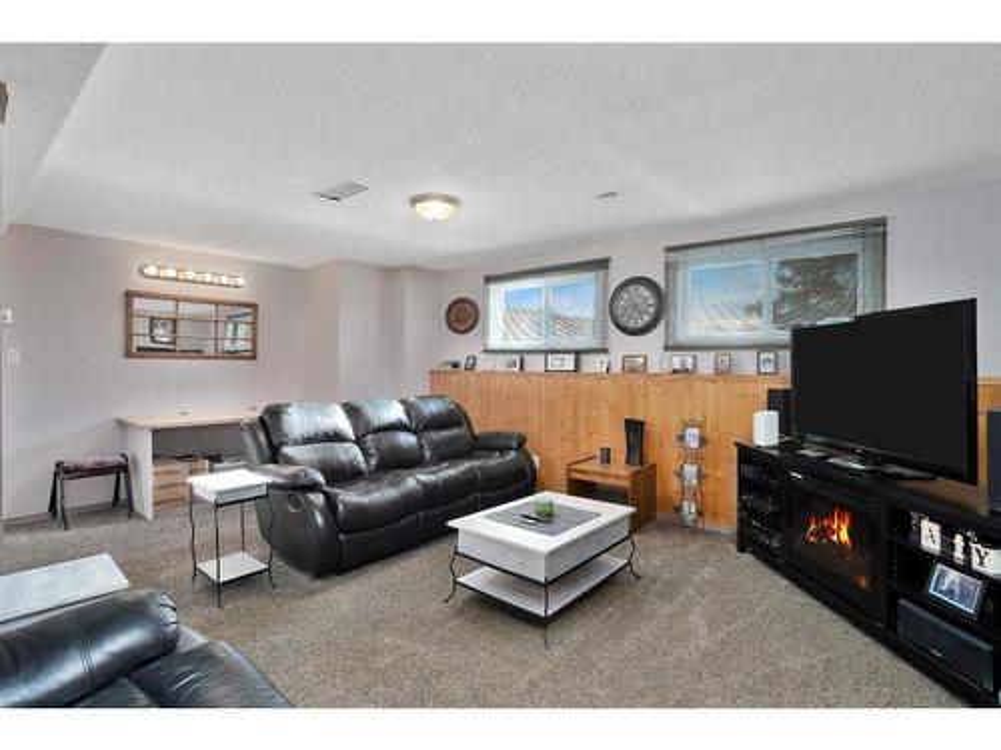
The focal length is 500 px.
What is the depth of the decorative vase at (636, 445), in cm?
417.2
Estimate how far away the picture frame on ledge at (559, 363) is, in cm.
491.6
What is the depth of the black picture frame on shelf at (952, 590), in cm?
198.5
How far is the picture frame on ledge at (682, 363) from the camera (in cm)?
416.0
